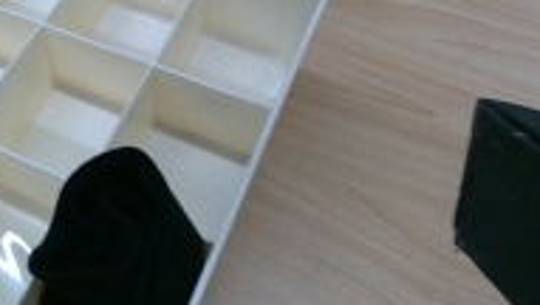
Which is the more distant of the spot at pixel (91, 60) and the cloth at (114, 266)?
I think the spot at pixel (91, 60).
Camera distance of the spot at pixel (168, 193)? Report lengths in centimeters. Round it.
The depth is 20 centimeters.
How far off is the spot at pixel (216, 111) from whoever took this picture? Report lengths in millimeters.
Close to 270 millimeters.
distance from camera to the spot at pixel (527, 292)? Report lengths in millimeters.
90 millimeters.
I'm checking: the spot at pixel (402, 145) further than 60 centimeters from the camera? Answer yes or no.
no
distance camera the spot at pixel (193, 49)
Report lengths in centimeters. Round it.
Estimated at 32 centimeters.
